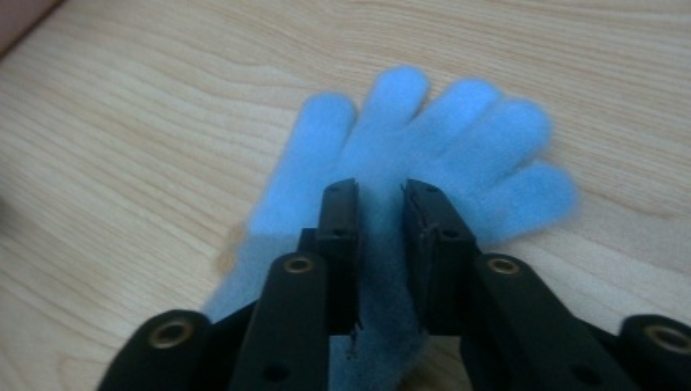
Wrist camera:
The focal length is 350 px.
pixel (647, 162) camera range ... 112 millimetres
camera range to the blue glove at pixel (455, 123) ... 108 millimetres
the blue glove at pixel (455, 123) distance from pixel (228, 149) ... 85 millimetres
